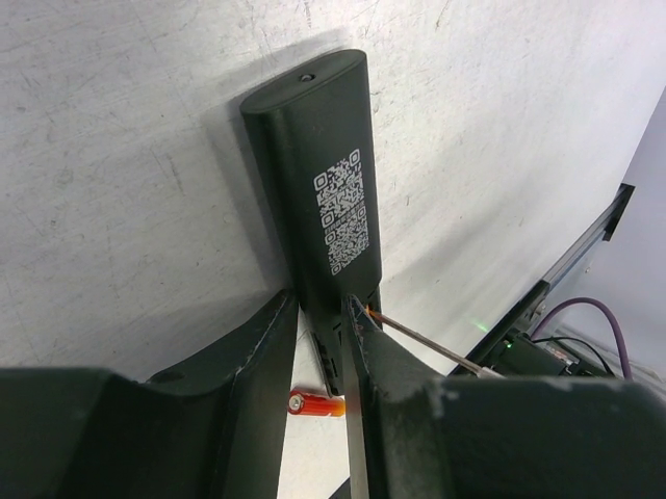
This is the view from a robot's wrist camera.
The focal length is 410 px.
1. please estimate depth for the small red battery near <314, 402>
18.6 cm
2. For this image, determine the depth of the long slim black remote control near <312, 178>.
11.1 cm
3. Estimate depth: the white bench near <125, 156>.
8.9 cm
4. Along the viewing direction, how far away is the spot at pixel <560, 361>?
37.7 cm
